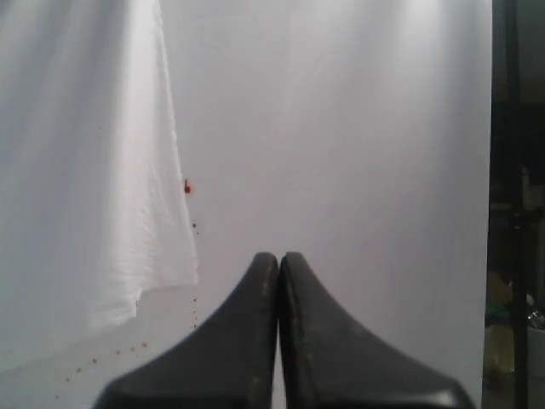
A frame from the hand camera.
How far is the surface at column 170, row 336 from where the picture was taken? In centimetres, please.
68.2 cm
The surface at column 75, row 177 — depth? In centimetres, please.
60.9 cm
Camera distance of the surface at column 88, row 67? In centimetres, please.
61.9 cm
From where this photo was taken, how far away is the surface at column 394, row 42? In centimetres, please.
63.4 cm
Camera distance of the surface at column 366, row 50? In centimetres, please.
63.7 cm
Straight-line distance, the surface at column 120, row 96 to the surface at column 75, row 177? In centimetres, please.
13.4 cm
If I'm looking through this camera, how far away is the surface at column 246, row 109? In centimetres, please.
64.8 cm
